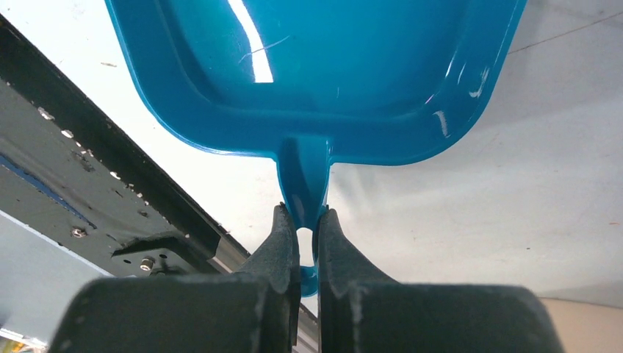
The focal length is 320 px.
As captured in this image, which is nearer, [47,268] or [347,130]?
[347,130]

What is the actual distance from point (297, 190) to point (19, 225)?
0.839ft

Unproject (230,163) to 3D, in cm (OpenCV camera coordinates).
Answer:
(-4.6, -0.7, 17.6)

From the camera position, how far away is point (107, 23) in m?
0.126

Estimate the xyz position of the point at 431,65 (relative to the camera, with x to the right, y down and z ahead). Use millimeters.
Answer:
(44, -42, 118)

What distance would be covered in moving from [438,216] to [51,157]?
0.232 meters

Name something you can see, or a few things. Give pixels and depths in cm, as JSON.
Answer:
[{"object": "pan", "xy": [316, 66], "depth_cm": 12.4}]

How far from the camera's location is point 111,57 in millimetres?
136

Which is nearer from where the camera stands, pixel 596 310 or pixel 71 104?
pixel 71 104

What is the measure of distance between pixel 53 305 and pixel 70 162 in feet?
1.038

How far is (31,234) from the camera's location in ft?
0.835

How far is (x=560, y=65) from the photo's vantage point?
0.117 m

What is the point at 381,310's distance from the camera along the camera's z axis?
0.106 ft

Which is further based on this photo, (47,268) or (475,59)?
(47,268)

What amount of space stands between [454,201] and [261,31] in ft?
0.437

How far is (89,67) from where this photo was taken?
141mm

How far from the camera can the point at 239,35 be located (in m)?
0.120

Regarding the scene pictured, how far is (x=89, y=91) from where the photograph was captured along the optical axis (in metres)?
0.151
